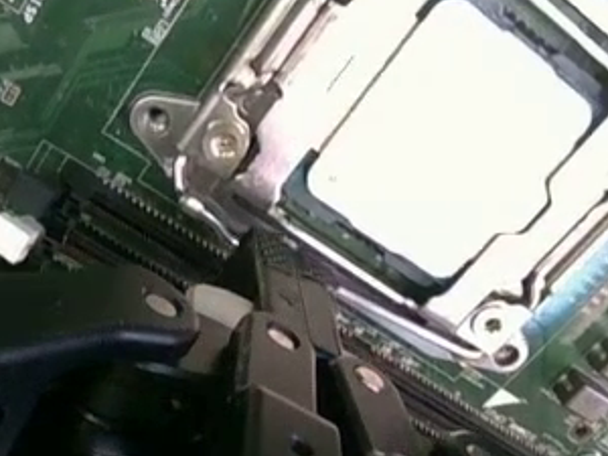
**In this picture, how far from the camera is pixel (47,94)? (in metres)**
0.151 m

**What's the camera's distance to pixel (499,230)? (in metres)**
0.166 m

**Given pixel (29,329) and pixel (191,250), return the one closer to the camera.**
pixel (29,329)

